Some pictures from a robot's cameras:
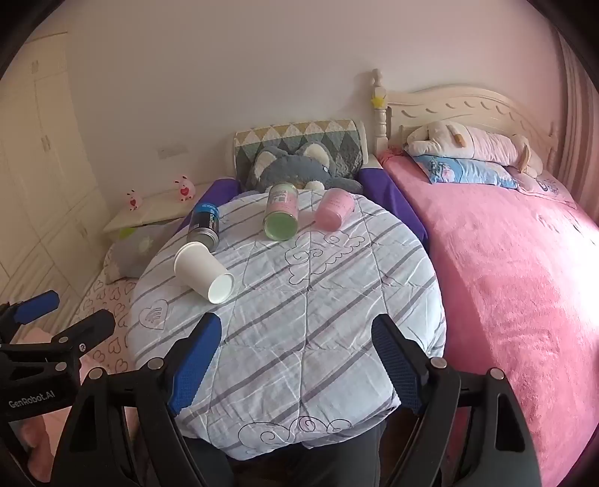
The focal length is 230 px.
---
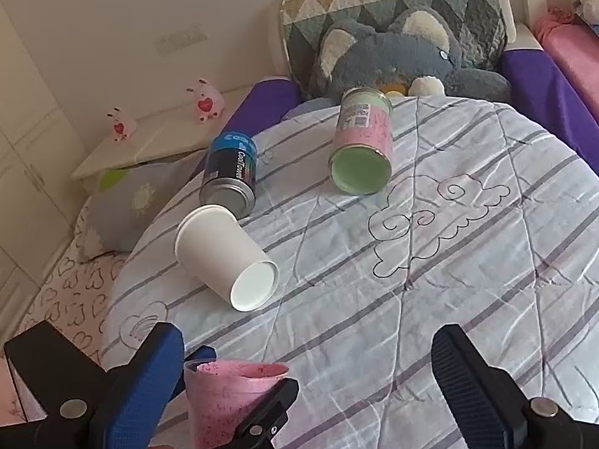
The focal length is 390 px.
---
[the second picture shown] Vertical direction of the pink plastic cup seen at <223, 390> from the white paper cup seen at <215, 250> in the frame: down
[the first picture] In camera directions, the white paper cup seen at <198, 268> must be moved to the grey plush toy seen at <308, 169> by 20 cm to the right, 41 cm up and 66 cm forward.
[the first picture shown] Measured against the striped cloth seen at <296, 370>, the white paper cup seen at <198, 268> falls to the left in the image.
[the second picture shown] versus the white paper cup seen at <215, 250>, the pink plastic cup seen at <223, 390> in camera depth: closer
